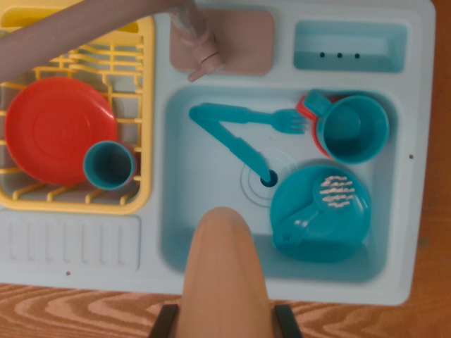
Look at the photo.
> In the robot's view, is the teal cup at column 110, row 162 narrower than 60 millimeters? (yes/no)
Yes
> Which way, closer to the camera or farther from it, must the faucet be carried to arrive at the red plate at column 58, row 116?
farther
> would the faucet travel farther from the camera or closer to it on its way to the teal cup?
farther
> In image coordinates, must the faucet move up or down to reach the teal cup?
down
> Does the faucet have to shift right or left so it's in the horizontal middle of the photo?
right
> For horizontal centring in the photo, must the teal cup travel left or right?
right
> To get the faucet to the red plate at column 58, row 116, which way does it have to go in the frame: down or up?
down
